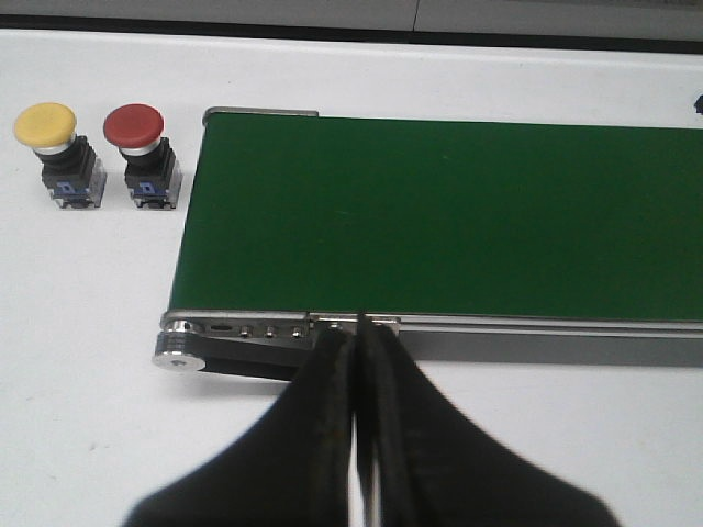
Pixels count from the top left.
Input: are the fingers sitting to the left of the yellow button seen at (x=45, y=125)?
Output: Nope.
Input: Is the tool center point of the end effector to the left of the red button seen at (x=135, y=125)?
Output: Nope.
